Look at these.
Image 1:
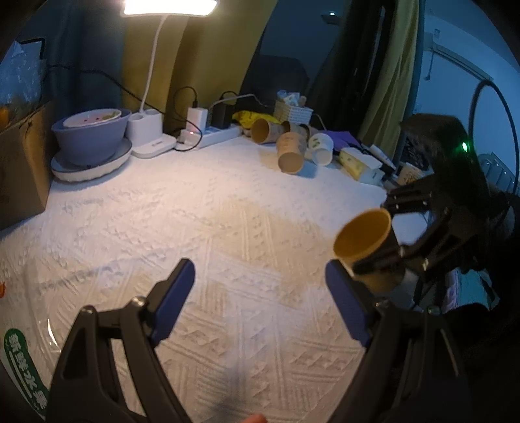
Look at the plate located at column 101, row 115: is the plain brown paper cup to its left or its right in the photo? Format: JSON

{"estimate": "right"}

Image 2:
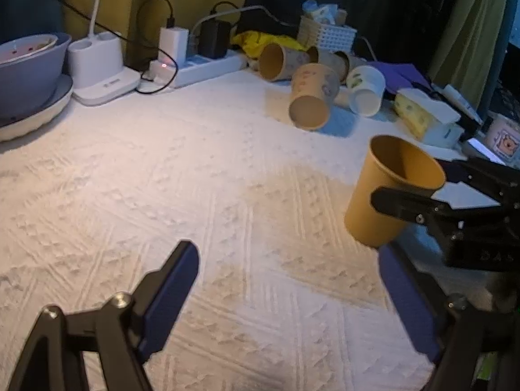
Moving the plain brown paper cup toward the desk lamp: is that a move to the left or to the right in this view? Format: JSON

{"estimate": "left"}

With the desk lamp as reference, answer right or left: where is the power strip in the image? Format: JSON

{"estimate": "right"}

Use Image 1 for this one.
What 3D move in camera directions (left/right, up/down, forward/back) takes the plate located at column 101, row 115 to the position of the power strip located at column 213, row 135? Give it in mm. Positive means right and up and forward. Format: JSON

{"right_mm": 206, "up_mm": -11, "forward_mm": 175}

